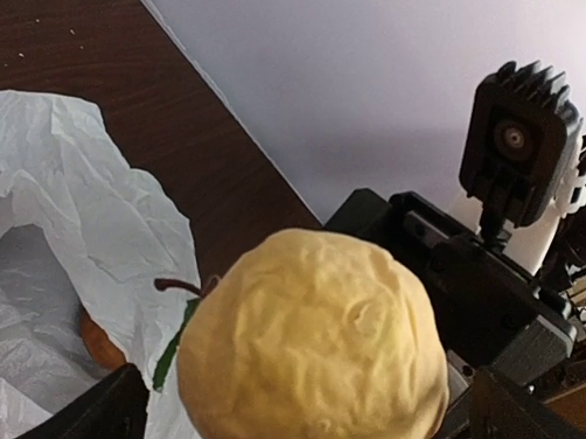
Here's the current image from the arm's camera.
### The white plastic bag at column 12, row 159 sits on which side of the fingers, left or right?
Left.

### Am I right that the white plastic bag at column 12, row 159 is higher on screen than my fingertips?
Yes.

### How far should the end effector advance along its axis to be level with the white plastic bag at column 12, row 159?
13.4 centimetres.

